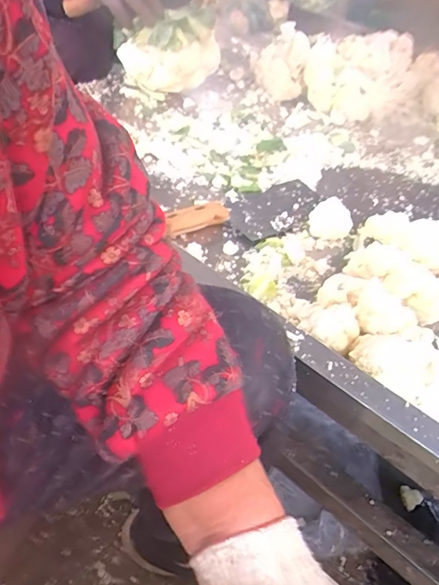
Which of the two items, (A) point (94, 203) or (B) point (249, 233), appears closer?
(A) point (94, 203)

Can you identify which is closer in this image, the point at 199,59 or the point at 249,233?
the point at 249,233

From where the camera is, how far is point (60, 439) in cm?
35.8

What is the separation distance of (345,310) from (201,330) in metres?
0.243

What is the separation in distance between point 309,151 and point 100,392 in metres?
0.687

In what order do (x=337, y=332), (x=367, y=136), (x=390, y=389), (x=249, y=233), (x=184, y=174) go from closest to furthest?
(x=390, y=389) → (x=337, y=332) → (x=249, y=233) → (x=184, y=174) → (x=367, y=136)

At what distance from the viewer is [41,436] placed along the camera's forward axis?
1.160 feet

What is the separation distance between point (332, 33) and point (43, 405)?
1.220m

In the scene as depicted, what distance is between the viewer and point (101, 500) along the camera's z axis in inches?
29.24

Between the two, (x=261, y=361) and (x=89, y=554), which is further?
(x=89, y=554)

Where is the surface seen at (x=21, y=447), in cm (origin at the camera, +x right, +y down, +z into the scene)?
(-15.1, 11.7, 35.0)

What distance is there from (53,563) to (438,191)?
86.6 cm

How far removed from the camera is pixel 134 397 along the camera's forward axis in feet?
0.891

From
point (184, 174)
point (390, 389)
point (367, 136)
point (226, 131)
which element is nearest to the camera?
point (390, 389)

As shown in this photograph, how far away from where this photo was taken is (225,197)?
0.699 metres

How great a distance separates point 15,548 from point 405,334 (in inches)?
24.97

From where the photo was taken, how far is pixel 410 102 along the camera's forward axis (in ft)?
3.784

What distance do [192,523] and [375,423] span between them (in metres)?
0.200

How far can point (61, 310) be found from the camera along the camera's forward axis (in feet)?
0.937

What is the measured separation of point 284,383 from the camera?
370 mm

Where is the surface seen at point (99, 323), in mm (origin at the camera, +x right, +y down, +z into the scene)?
(-75, 19, 286)

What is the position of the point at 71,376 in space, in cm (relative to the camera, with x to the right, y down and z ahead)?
(-9.7, 5.5, 30.2)

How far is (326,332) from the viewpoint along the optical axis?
470mm
